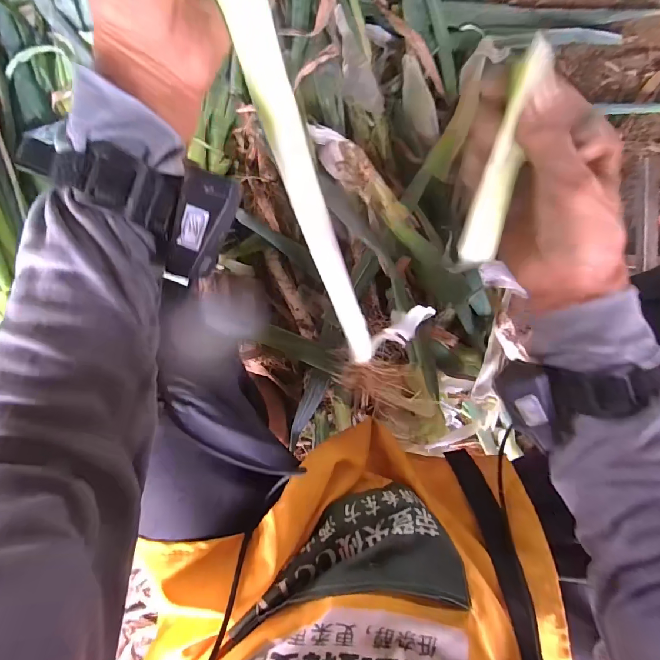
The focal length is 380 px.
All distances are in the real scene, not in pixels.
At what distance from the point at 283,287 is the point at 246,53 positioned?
433mm

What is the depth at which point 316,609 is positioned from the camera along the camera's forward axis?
0.318 m

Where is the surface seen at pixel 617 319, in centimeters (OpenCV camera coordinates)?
(18.9, -0.7, 24.9)

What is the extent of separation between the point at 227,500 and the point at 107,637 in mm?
144

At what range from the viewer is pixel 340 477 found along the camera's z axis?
400 mm

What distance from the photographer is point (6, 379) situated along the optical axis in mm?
203

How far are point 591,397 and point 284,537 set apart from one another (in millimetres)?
269

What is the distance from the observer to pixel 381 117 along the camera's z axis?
0.722 meters

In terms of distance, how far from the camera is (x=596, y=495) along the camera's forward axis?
28.1 cm

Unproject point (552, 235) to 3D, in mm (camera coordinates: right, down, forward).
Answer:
(142, -60, 241)

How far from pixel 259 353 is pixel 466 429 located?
42.6 cm

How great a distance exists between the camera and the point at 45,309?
0.684 feet

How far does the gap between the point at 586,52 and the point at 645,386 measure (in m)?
0.906

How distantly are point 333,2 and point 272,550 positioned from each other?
31.93 inches

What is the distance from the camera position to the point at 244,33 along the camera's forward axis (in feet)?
0.774

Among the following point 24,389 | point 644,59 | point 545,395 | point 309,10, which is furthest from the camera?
point 644,59

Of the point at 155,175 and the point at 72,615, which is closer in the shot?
the point at 72,615

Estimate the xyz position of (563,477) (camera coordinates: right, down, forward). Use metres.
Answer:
(0.186, 0.118, 0.302)

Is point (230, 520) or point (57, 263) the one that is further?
point (230, 520)

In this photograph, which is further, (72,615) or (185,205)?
(185,205)

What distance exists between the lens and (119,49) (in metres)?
0.206

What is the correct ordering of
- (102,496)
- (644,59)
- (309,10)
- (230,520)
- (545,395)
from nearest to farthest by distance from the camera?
(102,496)
(545,395)
(230,520)
(309,10)
(644,59)

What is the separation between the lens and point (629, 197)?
1.949ft
